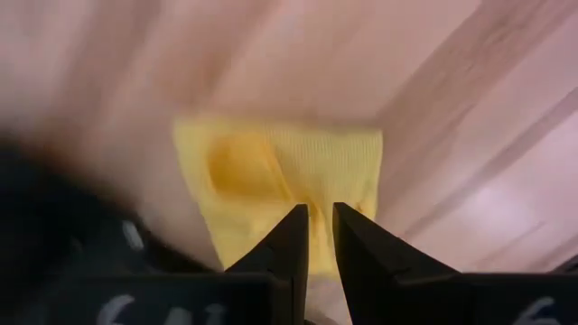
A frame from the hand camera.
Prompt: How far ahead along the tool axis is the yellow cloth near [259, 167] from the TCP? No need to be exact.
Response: Along the tool axis, the yellow cloth near [259, 167] sits beyond the tool tip by 0.09 meters.

